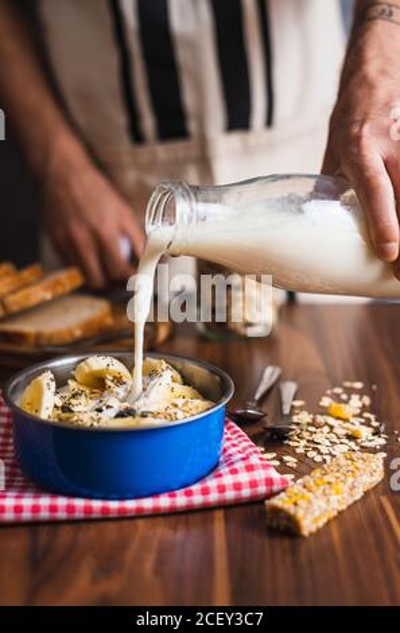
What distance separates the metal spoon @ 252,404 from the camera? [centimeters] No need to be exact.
The metal spoon @ 252,404 sits about 104 centimeters away.
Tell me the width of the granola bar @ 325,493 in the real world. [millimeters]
I'd put it at 32 millimeters.
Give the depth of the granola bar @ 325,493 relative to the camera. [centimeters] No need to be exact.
Around 88 centimeters.
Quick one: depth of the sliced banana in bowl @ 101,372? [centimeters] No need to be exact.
Its depth is about 95 centimeters.
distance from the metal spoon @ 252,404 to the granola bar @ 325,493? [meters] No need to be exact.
Looks like 0.17 meters.
